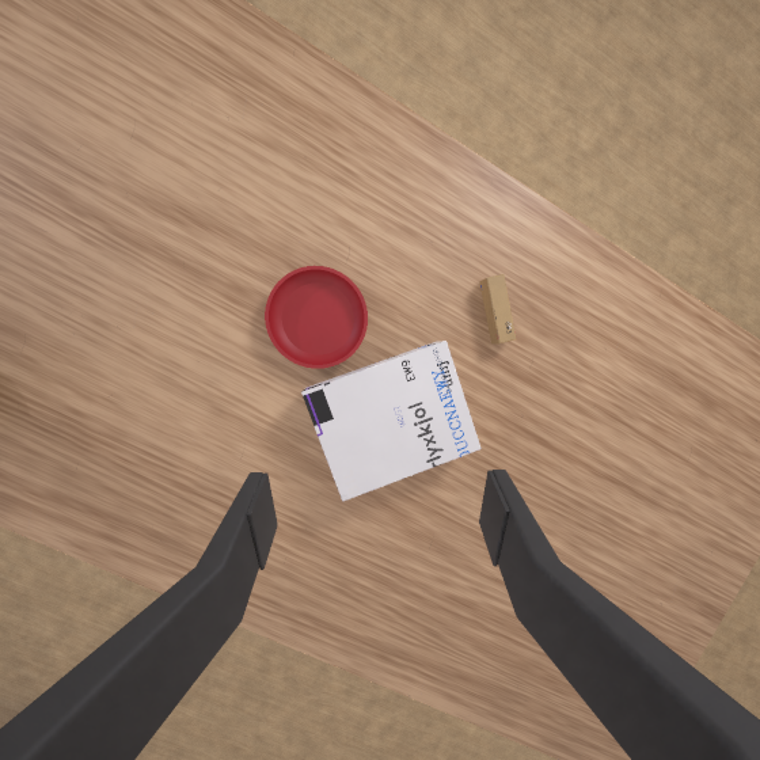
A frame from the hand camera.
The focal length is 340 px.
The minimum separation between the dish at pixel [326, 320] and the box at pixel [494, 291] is 112 mm.
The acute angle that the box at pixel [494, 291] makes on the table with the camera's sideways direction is 77 degrees.
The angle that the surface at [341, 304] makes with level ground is 1 degree.
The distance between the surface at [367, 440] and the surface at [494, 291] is 177 mm.
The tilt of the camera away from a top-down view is 7 degrees.
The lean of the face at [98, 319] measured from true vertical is 90 degrees.
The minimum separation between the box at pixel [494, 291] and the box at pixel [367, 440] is 52 mm.
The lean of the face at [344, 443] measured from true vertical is 90 degrees.
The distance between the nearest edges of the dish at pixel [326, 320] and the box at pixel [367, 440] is 11 mm.
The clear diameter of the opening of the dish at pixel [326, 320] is 83 mm.
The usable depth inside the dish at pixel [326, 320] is 12 mm.
